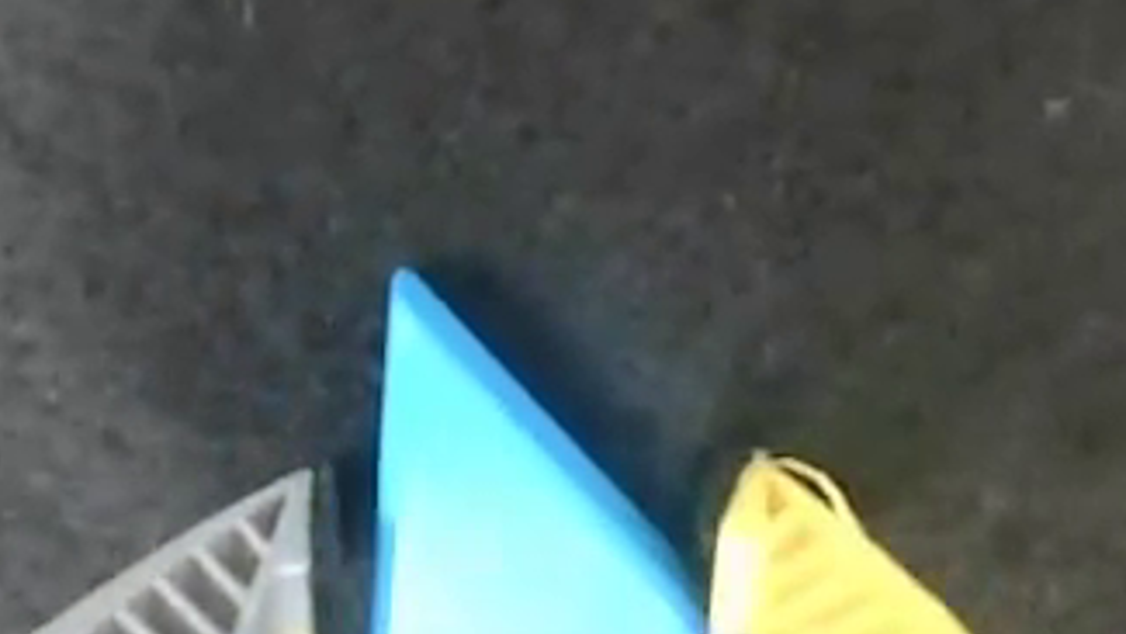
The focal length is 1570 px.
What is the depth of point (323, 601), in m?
0.12
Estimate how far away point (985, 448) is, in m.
0.11
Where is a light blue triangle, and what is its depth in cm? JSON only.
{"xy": [497, 576], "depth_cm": 10.9}
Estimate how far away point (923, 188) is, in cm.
10.5
